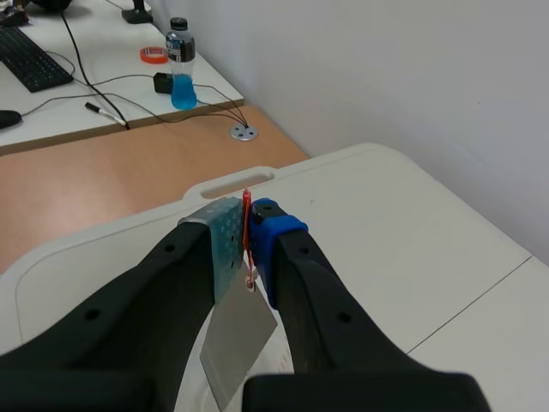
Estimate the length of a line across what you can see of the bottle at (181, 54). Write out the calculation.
Physical size ≈ 22.6 cm
Opposite edges: (178, 17), (186, 108)
Size in the image = √((186 − 178)² + (108 − 17)²) = 91 px
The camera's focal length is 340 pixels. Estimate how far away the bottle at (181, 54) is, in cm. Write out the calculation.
Distance from the camera = focal length × physical size ÷ size in the image = 340 × 22.6 ÷ 91 = 84.4 cm
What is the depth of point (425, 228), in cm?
42.9
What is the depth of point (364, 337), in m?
0.061
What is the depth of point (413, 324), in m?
0.334
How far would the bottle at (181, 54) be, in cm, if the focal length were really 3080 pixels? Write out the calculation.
Distance from the camera = focal length × physical size ÷ size in the image = 3080 × 22.6 ÷ 91 = 764.9 cm
